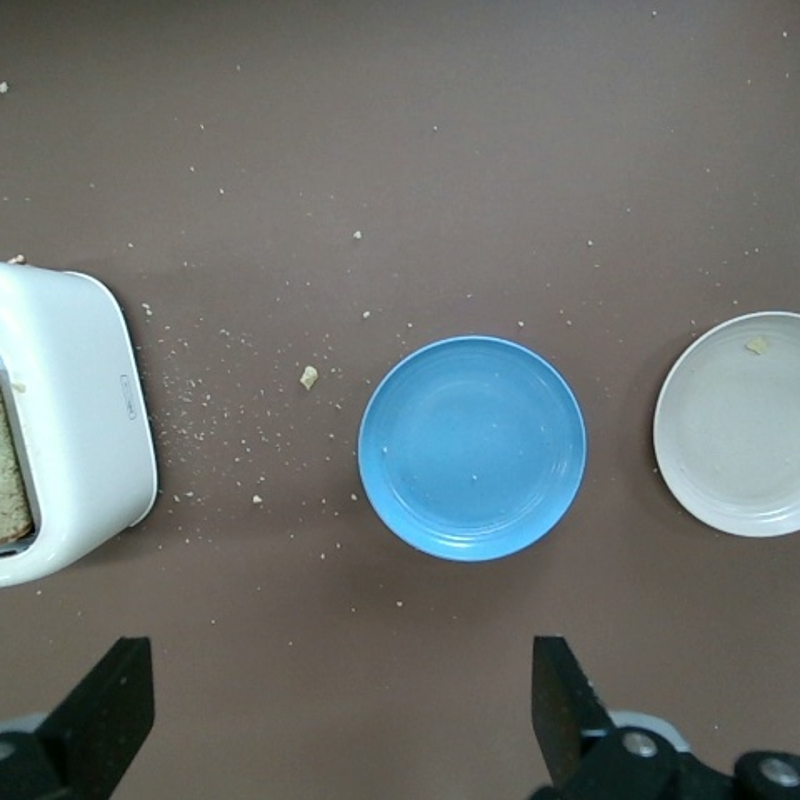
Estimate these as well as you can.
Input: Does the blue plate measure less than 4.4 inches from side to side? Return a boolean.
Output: false
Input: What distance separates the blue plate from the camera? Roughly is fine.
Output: 23 inches
